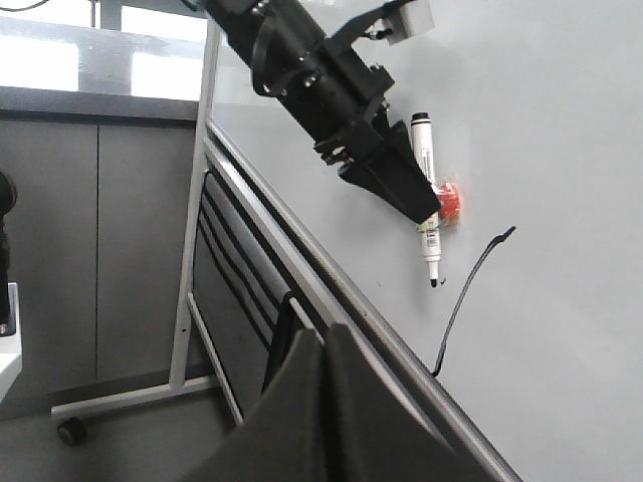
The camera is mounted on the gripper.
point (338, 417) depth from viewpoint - 8.0cm
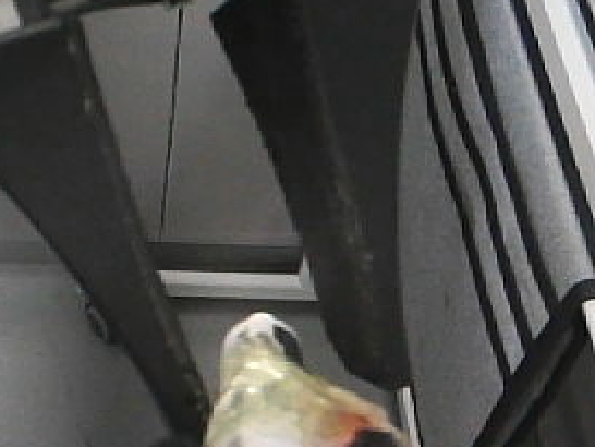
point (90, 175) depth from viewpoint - 14.1cm
